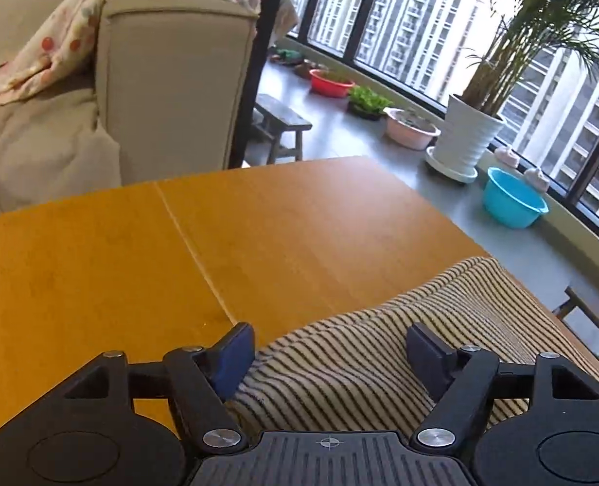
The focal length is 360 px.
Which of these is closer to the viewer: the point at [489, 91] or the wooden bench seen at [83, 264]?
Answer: The wooden bench seen at [83, 264].
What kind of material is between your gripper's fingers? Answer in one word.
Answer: Fabric
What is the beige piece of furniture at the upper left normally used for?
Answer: It is a sofa, normally used for sitting on.
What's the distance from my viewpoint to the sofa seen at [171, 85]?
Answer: 48.3 centimetres.
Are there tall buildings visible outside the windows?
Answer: Yes, tall buildings can be seen through the windows.
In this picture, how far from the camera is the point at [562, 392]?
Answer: 6.8 centimetres.
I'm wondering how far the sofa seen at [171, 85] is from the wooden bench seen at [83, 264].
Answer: 37.6 centimetres.
